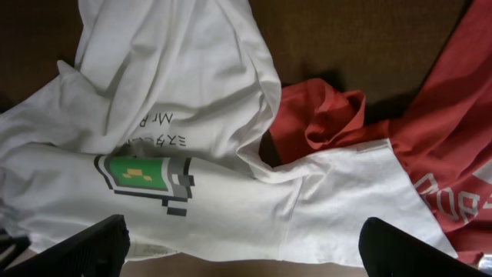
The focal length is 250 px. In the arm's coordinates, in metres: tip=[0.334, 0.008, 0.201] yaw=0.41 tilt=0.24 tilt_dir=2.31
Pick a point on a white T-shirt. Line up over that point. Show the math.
White T-shirt: at (170, 95)
Going straight down, the gripper lands at: (257, 136)
Gap right in the picture ≈ -0.107 m
Gap up in the picture ≈ 0.042 m
Picture right, in the arm's axes = (cos(yaw), sin(yaw)) = (cos(0.41), sin(0.41)) = (0.917, 0.399)
Picture up, in the arm's axes = (-sin(yaw), cos(yaw)) = (-0.399, 0.917)
Move = gap right × picture right + gap up × picture up = -0.107 × (0.917, 0.399) + 0.042 × (-0.399, 0.917) = (-0.115, -0.004) m
Target = tip + move = (0.334, 0.008) + (-0.115, -0.004) = (0.219, 0.004) m
Distance to move = √((-0.115)² + (-0.004)²) = 0.115 m
Lined up already (within 0.02 m)? 0.115 ≥ 0.02, so no
